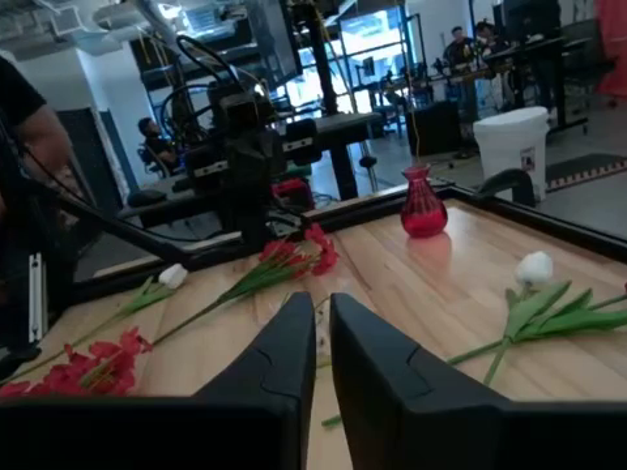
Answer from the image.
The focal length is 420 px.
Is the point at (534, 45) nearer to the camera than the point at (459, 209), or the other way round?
point at (459, 209)
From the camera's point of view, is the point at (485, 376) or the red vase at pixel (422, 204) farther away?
red vase at pixel (422, 204)
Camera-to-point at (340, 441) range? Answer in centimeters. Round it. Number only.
32
